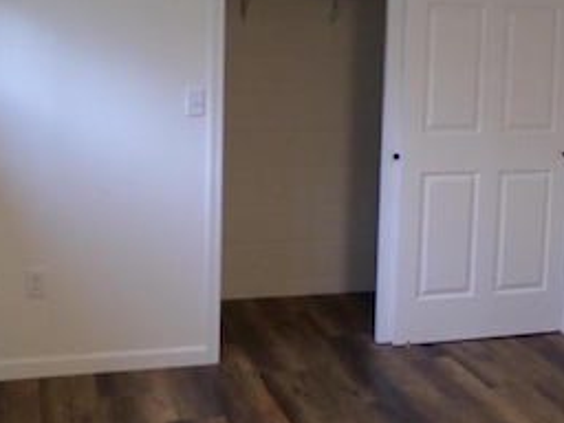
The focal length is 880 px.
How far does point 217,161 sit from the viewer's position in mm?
3814

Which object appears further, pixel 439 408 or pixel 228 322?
pixel 228 322

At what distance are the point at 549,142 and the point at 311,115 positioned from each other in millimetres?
1302

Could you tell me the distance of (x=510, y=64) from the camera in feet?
13.6

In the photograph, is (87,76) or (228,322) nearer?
(87,76)

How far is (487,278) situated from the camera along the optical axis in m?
4.34

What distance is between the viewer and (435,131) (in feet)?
13.5

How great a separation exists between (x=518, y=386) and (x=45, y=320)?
202cm

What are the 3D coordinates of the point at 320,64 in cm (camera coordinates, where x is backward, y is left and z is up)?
(-478, -21, 81)

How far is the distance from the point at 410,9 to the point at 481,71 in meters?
0.47

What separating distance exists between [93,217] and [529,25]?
2.20 metres

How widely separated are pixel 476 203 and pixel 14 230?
211 centimetres

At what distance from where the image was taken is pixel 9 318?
3.78m

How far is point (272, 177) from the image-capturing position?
191 inches

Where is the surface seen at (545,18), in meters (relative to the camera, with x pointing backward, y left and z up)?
(-4.12, -1.27, 0.93)

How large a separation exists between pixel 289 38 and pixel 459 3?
3.45ft

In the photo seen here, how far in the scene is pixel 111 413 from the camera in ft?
11.6

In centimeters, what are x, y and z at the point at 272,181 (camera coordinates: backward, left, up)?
(-486, 5, 17)

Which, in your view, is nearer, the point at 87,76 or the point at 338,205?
the point at 87,76

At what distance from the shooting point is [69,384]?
12.5 ft

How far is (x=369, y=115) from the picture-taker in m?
4.91
